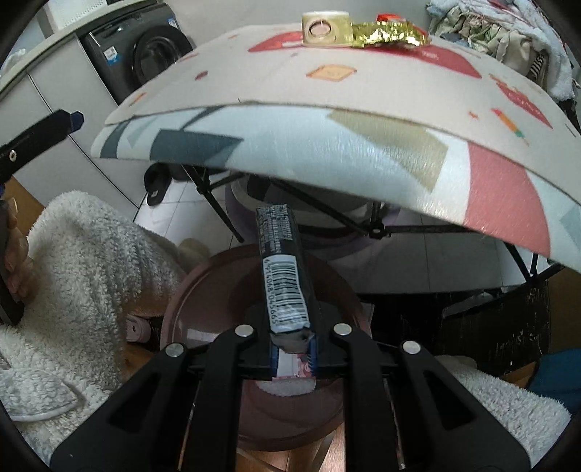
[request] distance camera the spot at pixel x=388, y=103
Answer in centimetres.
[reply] It's 13.8 centimetres away.
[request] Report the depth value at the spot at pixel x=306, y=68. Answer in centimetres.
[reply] The camera is 19.1 centimetres from the spot at pixel x=306, y=68.
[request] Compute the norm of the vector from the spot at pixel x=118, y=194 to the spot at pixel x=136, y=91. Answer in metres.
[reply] 0.623 metres
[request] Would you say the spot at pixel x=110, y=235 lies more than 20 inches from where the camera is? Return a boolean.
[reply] false
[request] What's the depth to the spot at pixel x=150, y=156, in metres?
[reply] Its depth is about 0.186 metres.
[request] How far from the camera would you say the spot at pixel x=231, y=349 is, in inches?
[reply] Looks like 2.6 inches.
